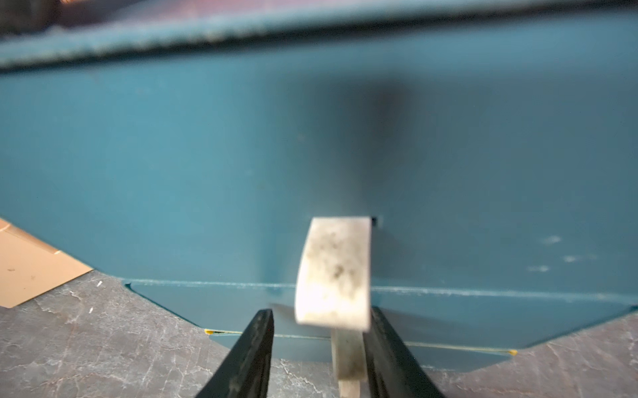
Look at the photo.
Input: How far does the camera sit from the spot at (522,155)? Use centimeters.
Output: 4.1 centimeters
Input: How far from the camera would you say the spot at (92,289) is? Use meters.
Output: 0.257 meters
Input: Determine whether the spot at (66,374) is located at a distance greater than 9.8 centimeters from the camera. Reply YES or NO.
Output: YES
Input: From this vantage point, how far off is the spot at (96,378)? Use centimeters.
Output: 20.2 centimeters
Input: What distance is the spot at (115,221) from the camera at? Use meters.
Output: 0.062 meters
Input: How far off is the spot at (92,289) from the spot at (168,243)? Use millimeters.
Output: 300 millimeters
